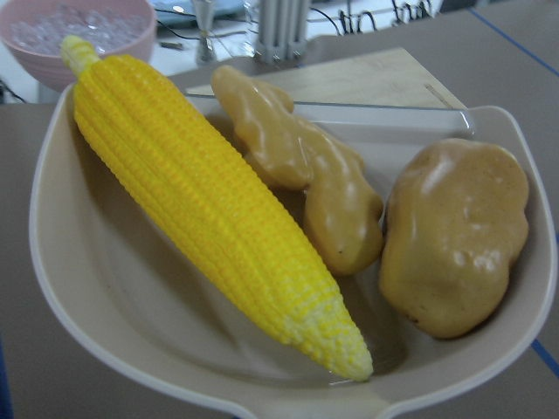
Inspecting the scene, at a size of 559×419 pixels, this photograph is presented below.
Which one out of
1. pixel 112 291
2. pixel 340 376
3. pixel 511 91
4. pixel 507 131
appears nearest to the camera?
pixel 340 376

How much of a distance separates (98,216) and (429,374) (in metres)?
0.167

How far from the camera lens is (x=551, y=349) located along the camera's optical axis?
1.148ft

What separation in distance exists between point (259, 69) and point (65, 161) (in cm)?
40.0

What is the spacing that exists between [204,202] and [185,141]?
26 millimetres

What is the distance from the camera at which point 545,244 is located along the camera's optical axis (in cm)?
17.5

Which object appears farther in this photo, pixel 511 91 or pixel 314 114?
pixel 511 91

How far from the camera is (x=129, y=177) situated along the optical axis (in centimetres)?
16.7

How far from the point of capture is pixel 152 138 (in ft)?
0.533

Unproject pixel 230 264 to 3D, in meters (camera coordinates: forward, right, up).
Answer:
(0.155, -0.019, -0.020)

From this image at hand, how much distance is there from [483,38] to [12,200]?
69.2cm

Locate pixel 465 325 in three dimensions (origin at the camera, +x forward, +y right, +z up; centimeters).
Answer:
(15.7, 7.2, -4.4)

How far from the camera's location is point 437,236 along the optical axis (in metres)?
0.160

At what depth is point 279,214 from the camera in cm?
16.6

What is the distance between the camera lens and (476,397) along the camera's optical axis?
31.8cm

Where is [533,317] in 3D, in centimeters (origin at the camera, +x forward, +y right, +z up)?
(15.3, 9.6, -4.0)

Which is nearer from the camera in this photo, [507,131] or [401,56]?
[507,131]

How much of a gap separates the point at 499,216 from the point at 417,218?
1.34 inches

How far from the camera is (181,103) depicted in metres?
0.175

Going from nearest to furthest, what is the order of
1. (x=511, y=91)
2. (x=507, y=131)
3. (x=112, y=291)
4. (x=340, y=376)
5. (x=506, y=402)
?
(x=340, y=376) → (x=112, y=291) → (x=507, y=131) → (x=506, y=402) → (x=511, y=91)

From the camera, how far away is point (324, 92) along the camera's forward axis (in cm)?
51.9

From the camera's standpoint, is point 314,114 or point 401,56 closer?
point 314,114

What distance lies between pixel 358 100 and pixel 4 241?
16.21 inches
